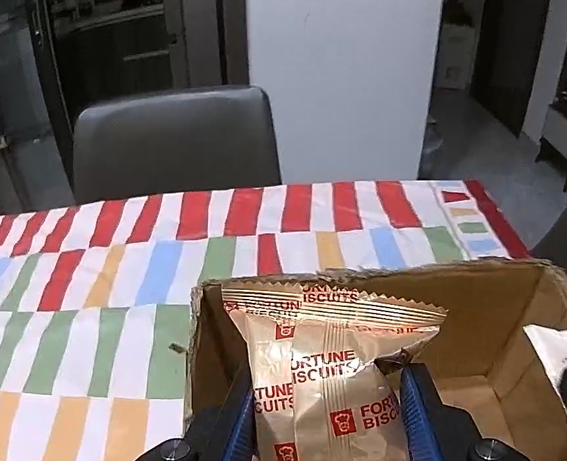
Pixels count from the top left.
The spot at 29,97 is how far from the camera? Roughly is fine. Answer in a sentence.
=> The camera is 132 centimeters from the spot at 29,97.
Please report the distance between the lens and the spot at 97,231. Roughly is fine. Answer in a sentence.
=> That's 53 centimeters.
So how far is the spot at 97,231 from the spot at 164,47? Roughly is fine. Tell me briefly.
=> Straight line: 291 centimeters.
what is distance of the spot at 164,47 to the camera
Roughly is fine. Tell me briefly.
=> Roughly 294 centimeters from the viewpoint.
